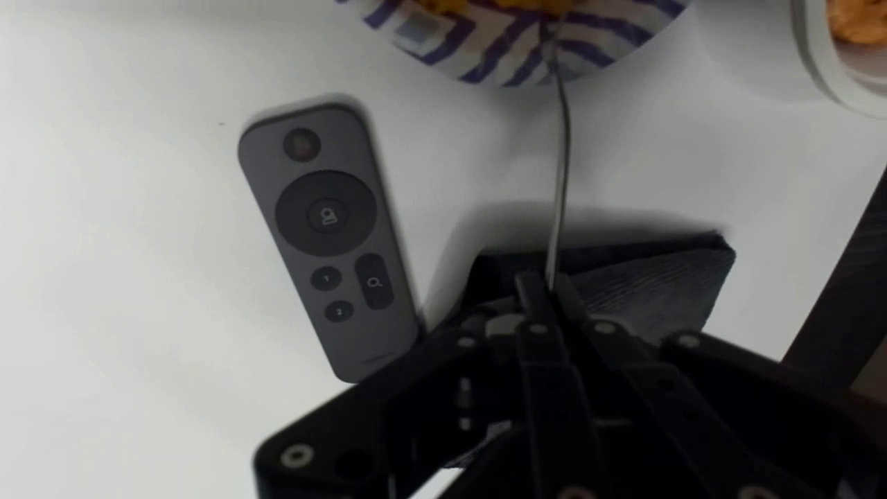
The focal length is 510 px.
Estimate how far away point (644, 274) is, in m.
0.231
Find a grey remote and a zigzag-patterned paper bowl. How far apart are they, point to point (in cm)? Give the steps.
Grey remote: at (306, 151), depth ≈ 18.5 cm
Zigzag-patterned paper bowl: at (479, 44), depth ≈ 15.6 cm
Gap across the image ≈ 6.7 cm
Depth gap = 18.5 - 15.6 = 2.9 cm
Total distance = √(gap across the image² + depth gap²) = √(6.7² + 2.9²) = 7.3 cm
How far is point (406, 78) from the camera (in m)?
0.186
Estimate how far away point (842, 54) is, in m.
0.178
